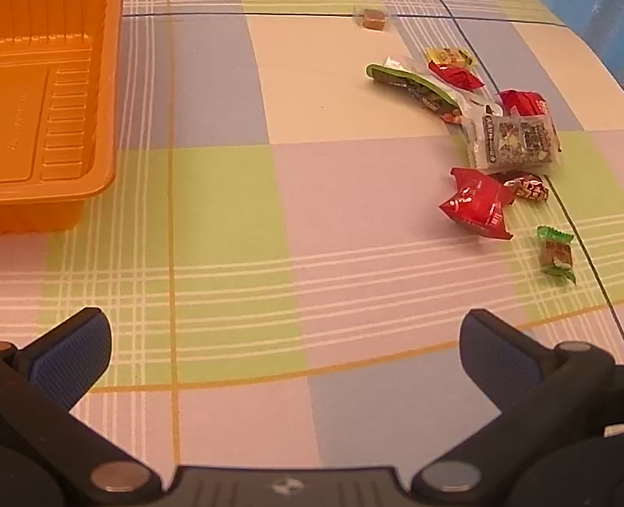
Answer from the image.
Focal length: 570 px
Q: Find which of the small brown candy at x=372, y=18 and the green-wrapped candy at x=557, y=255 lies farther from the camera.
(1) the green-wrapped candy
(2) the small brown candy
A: 2
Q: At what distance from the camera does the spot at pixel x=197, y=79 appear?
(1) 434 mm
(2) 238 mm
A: 1
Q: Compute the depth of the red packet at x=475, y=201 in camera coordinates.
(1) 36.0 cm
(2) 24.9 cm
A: 1
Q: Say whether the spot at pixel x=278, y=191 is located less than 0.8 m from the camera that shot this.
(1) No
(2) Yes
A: 2
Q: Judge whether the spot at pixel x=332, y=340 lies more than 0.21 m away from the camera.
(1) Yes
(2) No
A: 1
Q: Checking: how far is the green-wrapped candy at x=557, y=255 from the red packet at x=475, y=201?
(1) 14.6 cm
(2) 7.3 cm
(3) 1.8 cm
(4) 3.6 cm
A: 2
